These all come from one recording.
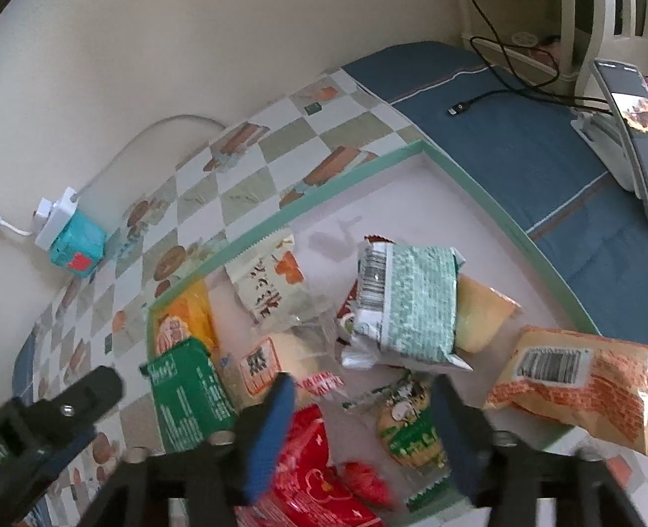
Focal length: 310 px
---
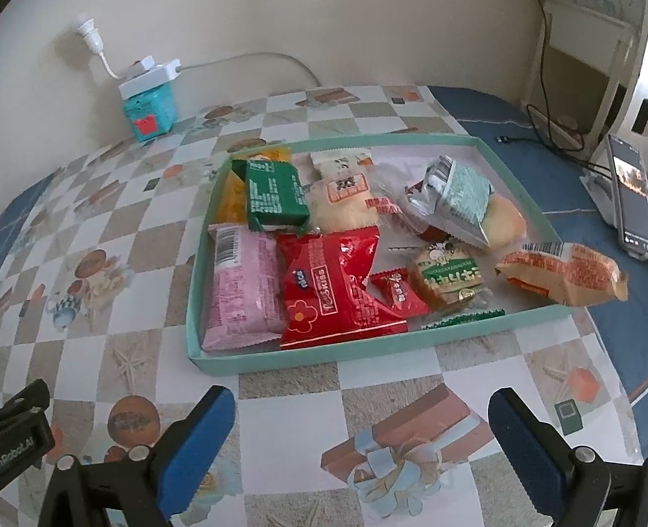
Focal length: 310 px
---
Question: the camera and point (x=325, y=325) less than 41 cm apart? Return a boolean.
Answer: true

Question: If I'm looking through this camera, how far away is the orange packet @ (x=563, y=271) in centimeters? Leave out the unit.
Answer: 16.0

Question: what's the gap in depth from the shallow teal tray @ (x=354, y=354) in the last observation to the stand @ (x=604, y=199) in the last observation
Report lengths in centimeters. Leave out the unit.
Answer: 10.1

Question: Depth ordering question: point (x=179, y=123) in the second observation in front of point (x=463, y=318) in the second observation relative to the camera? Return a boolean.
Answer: false

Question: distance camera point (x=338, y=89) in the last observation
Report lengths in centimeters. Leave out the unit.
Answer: 48.2

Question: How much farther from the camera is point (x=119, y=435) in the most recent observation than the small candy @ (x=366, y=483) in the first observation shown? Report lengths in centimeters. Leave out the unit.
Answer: 2.6

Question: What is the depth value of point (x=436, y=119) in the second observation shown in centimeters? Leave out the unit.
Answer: 40.4

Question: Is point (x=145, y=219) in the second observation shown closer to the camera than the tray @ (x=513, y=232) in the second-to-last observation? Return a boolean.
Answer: false

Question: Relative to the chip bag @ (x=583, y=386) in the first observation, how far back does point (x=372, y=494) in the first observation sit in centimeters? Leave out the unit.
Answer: 3.9

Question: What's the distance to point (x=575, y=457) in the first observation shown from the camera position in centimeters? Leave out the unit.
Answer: 4.5

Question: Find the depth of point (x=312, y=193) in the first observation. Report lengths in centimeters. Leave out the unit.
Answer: 24.4

